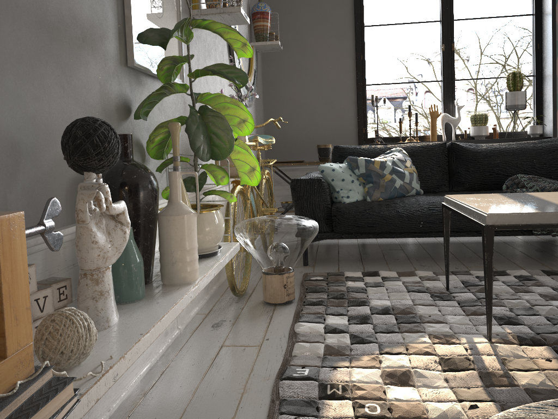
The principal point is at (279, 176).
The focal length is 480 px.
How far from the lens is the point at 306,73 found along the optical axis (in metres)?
4.76

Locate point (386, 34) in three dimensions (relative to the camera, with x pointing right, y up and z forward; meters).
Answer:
(7.67, 10.19, 34.53)

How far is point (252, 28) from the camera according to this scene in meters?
4.43

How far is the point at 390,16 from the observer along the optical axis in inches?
1355

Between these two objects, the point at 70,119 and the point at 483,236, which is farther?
the point at 483,236

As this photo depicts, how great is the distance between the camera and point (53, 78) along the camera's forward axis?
1260 millimetres

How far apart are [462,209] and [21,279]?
1.86 m

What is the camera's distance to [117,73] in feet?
5.37

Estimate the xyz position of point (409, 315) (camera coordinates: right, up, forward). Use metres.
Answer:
(0.58, -0.61, 2.14)

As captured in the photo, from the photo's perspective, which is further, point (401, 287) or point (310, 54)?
point (310, 54)

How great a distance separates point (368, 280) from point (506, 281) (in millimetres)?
728

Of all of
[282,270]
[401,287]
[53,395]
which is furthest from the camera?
[401,287]

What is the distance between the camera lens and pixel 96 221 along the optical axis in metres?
1.08

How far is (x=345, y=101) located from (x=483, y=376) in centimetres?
346

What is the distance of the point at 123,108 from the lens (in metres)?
1.67

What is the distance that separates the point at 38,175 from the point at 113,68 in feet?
1.82

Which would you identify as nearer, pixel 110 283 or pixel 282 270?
pixel 110 283

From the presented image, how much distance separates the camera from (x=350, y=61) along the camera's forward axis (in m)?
4.70

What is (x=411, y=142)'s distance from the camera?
15.3 ft

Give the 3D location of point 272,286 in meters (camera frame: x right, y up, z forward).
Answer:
(-0.03, -0.54, 2.40)

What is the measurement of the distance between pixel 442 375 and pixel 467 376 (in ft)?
0.26

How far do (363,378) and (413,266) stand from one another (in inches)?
63.6

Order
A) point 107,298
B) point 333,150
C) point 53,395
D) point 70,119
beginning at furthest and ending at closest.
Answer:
point 333,150 → point 70,119 → point 107,298 → point 53,395
